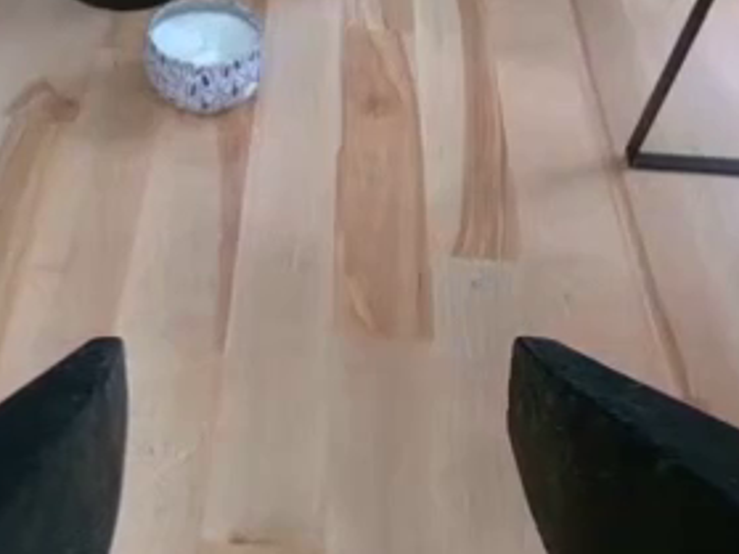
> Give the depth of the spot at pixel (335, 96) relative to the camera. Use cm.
It's roughly 46.0 cm from the lens.
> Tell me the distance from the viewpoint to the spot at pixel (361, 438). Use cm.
Depth: 33.7 cm.
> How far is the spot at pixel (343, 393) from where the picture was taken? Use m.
Roughly 0.348 m.
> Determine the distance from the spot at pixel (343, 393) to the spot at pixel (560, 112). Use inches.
The distance is about 8.5 in.
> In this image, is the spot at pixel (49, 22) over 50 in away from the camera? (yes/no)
no
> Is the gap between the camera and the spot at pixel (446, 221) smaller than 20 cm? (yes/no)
no
